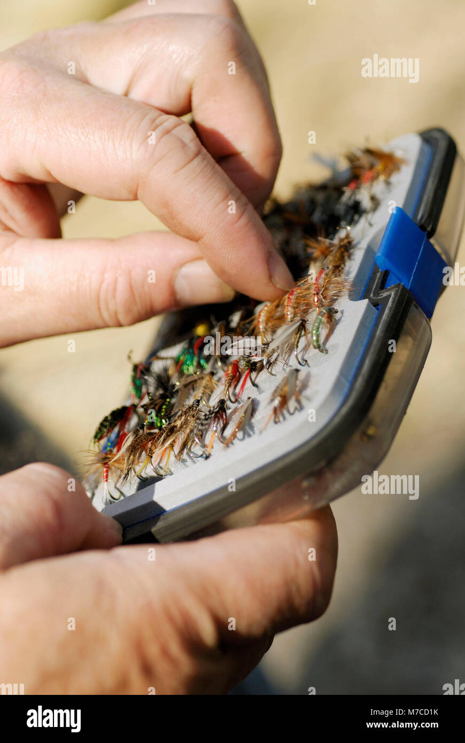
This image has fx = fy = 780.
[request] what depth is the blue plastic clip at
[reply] 21.2 centimeters
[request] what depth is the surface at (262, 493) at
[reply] 17.8 centimeters
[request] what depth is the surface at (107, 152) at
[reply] 22.0 centimeters
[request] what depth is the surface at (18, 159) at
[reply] 23.6 centimeters
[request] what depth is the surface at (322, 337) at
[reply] 19.3 centimeters
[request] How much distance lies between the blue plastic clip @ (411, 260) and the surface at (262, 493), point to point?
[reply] 7.9 centimeters
